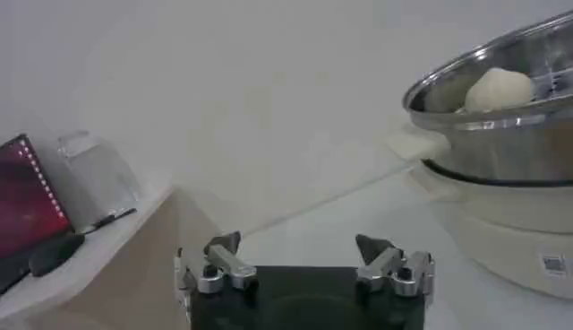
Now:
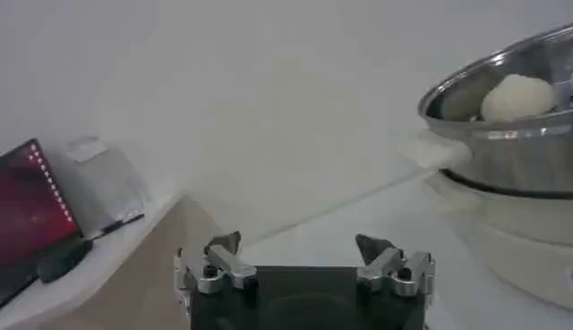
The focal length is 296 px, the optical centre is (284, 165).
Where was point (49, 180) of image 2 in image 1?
[40, 176]
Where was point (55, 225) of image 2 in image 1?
[45, 221]
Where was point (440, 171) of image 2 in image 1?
[423, 163]
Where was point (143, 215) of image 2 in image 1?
[135, 209]
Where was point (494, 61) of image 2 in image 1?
[476, 56]
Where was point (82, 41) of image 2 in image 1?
[71, 35]
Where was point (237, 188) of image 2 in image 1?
[229, 182]
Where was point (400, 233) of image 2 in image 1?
[388, 225]
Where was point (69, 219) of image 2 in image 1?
[60, 214]
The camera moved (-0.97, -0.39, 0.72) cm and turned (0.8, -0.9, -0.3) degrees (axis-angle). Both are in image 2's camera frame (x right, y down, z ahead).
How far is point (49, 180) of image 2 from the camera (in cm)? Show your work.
Match in image 1: (40, 176)
Lens distortion: small
Corrected for the turn = (40, 176) rotated by (-0.8, 0.9, 0.3) degrees = (48, 179)
Shift in x = 48 - 49 = -1 px, too small to triangulate
Estimated depth: about 68.9 cm
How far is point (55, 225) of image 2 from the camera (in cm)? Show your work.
Match in image 1: (45, 221)
Lens distortion: small
Corrected for the turn = (45, 221) rotated by (-0.8, 0.9, 0.3) degrees = (52, 223)
Shift in x = 52 - 55 = -3 px, too small to triangulate
Estimated depth: about 69.6 cm
